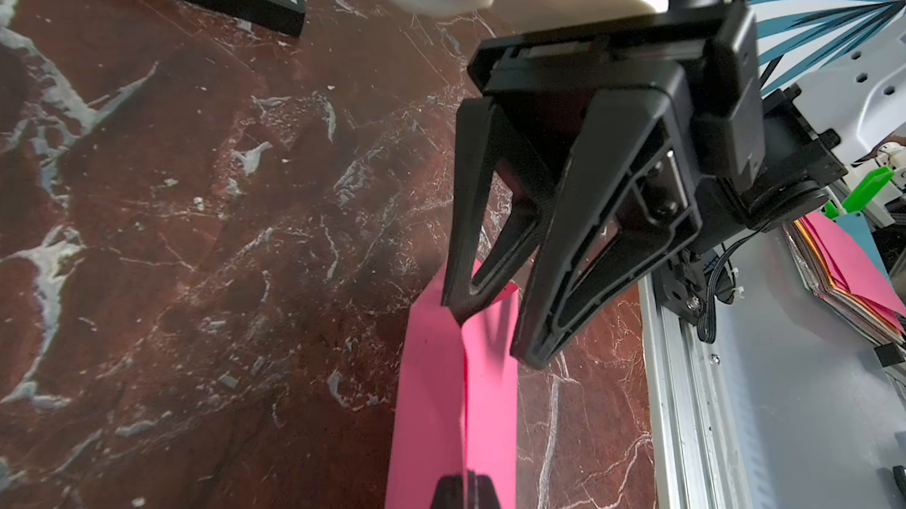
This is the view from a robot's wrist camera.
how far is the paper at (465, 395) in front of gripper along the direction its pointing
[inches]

0.6 inches or so.

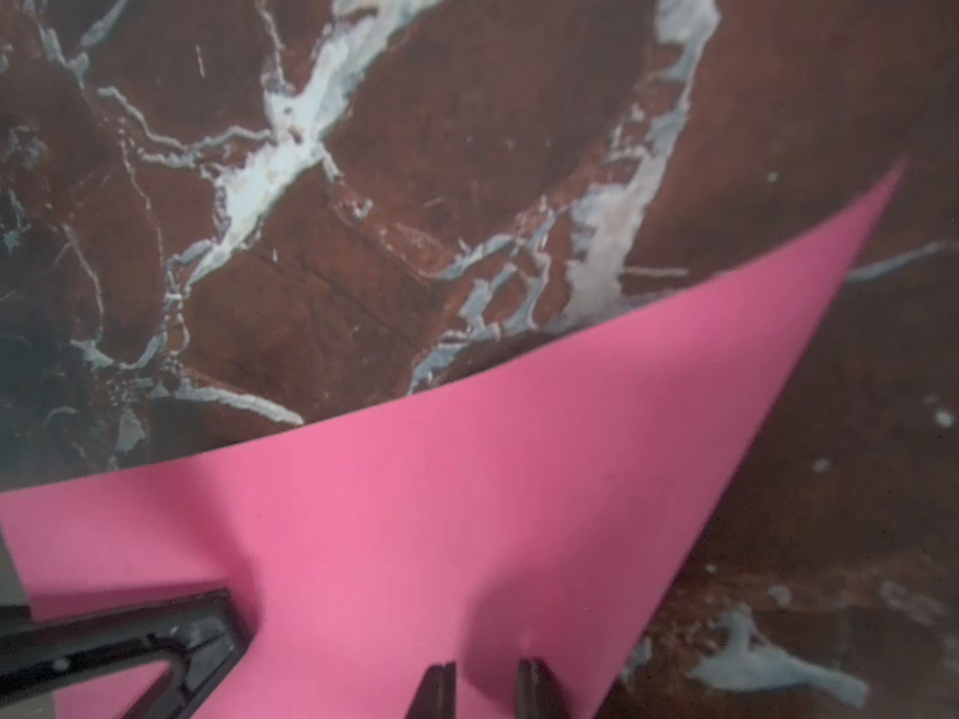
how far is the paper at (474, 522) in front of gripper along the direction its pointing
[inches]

0.6 inches or so.

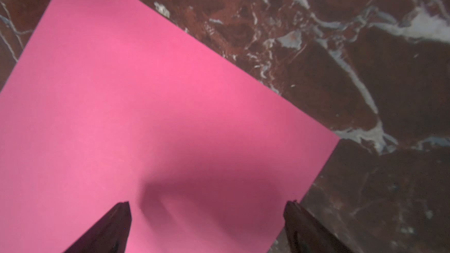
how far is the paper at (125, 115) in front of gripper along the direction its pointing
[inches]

1.3 inches or so.

